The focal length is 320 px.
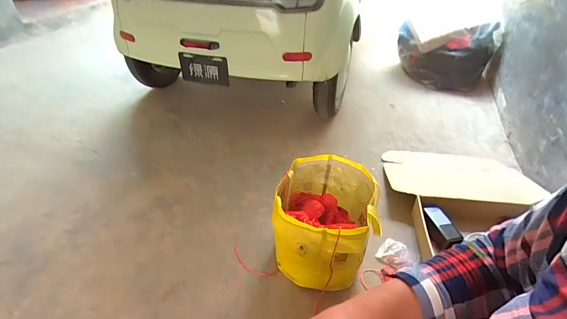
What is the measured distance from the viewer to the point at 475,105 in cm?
143.4

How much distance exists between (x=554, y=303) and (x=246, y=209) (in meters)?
0.828

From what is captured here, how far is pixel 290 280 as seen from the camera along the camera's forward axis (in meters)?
0.808

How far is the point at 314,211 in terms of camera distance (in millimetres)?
799

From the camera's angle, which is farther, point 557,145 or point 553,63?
point 553,63

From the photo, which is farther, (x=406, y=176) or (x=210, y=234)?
(x=406, y=176)

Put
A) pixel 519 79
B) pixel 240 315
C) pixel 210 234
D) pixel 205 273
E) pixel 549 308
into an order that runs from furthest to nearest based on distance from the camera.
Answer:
pixel 519 79 > pixel 210 234 > pixel 205 273 > pixel 240 315 > pixel 549 308

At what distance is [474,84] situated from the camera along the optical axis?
5.107ft

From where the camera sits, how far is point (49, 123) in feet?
4.696

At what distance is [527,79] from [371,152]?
65.3cm

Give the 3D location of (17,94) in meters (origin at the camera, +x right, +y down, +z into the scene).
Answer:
(-1.373, -0.337, 1.644)

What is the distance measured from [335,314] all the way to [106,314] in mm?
686

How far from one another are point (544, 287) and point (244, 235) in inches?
29.49

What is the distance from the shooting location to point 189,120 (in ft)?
4.588

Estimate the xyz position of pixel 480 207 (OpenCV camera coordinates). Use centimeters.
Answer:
(57.5, 14.0, 92.9)

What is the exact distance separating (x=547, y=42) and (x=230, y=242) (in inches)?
50.00

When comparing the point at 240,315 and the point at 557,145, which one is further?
the point at 557,145

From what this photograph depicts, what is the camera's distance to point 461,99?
4.931 ft

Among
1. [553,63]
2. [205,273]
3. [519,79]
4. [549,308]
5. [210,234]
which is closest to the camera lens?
[549,308]

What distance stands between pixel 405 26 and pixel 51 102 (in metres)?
1.830

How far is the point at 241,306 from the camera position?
751mm

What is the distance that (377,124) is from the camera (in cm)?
128.2

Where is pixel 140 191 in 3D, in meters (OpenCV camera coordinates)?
(-0.479, 0.107, 1.068)
